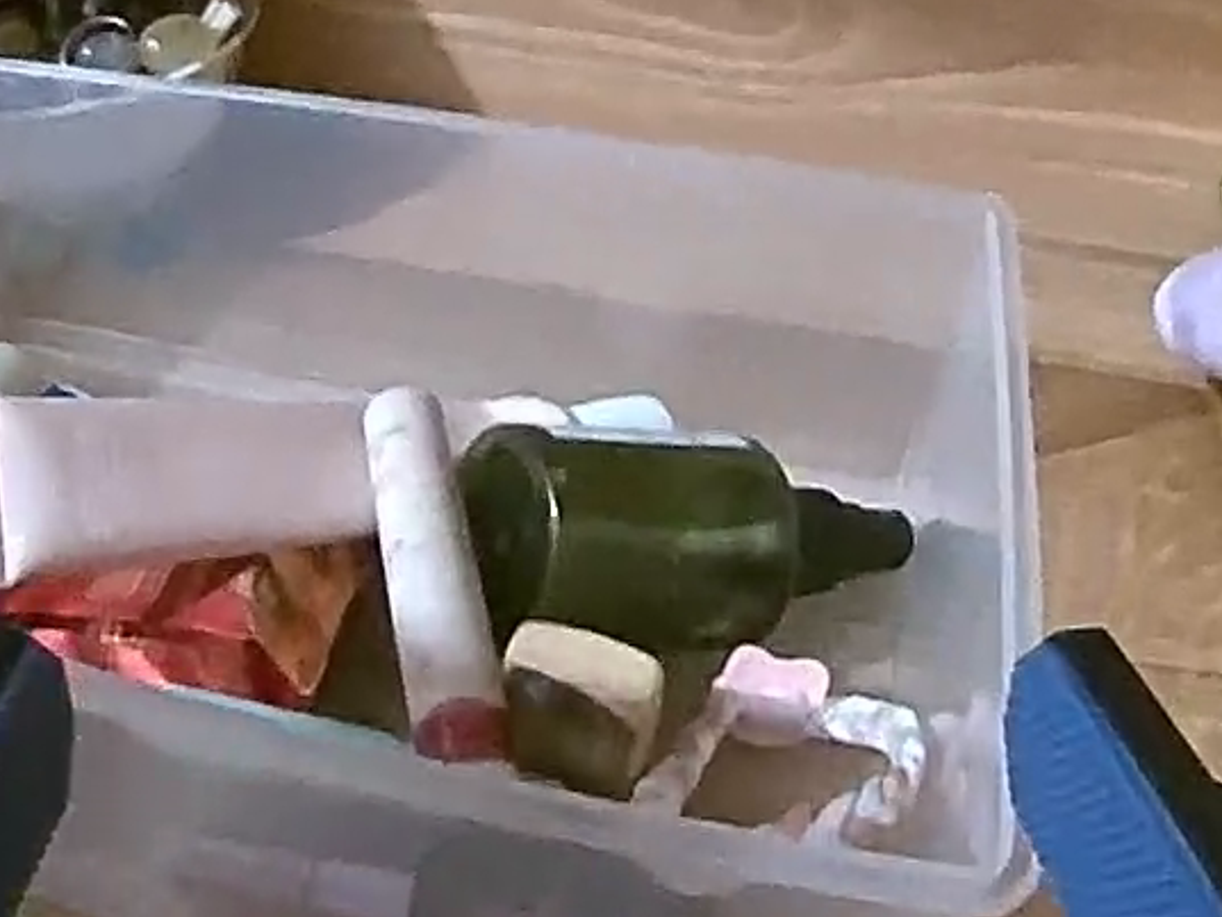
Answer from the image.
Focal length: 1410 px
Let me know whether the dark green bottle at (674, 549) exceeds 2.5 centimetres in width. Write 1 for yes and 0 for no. 1
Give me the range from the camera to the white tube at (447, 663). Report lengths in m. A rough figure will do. ~0.21 metres.
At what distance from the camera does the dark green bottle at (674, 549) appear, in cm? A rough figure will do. ~23 centimetres.
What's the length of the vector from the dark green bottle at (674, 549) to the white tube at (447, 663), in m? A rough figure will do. ~0.04 metres.
